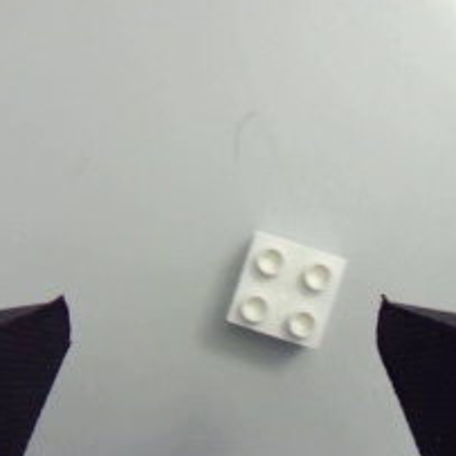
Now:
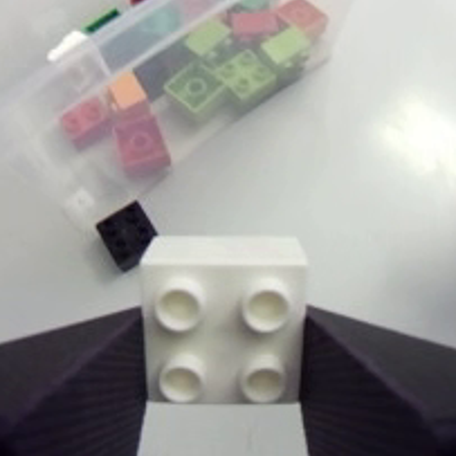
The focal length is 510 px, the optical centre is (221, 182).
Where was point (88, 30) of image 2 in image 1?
out of view
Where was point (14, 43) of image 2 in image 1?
out of view
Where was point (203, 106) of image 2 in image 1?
out of view
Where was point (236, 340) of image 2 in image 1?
moved
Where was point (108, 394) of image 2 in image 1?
on the gripper
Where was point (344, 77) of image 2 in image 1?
out of view
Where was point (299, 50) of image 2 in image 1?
out of view
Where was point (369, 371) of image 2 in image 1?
on the gripper
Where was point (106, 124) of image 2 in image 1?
out of view
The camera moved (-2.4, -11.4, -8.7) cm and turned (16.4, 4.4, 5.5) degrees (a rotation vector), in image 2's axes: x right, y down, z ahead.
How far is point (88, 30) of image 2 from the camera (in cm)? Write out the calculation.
Match in image 1: out of view, so can't triangulate
Depth ≈ 37.2 cm
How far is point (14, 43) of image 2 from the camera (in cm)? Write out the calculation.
Match in image 1: out of view, so can't triangulate
Depth ≈ 33.9 cm
